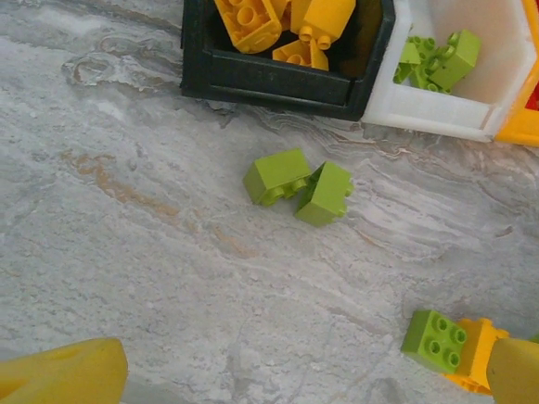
If this photo were printed across a two-page spread, which page would the stray green brick @ [433, 340] be on, left or right? Answer: Right
From the viewpoint of someone looking back toward the camera, is the orange-yellow brick @ [470, 374] on their right or left? Answer: Left
Is the statement 'the stray green brick @ [433, 340] is to the right of the gripper, as the camera sees it' false or true? Answer: True
